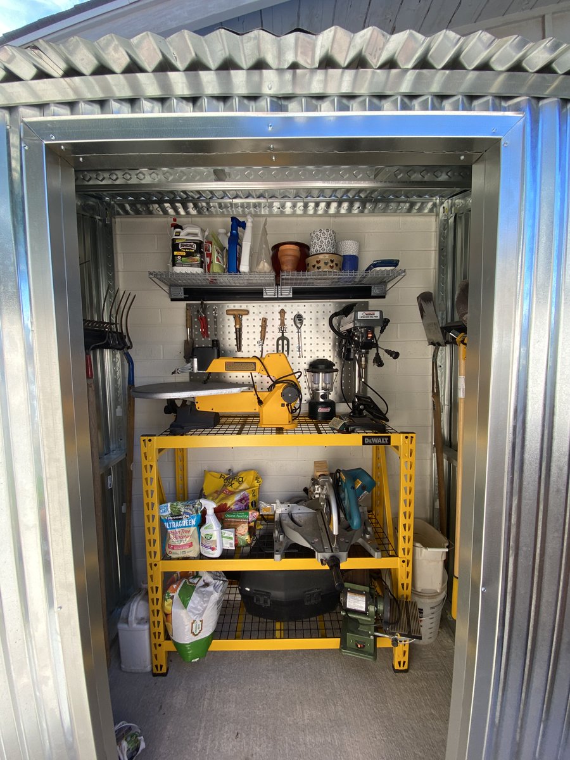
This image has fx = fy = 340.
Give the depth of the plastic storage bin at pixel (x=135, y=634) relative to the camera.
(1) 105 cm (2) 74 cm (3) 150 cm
(3) 150 cm
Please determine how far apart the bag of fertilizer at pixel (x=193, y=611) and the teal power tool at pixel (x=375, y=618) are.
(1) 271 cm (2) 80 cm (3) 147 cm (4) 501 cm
(2) 80 cm
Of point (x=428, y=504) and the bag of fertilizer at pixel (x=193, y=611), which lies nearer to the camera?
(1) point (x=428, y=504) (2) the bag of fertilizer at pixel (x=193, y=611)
(2) the bag of fertilizer at pixel (x=193, y=611)
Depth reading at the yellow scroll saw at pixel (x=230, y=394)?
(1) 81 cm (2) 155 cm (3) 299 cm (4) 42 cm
(2) 155 cm
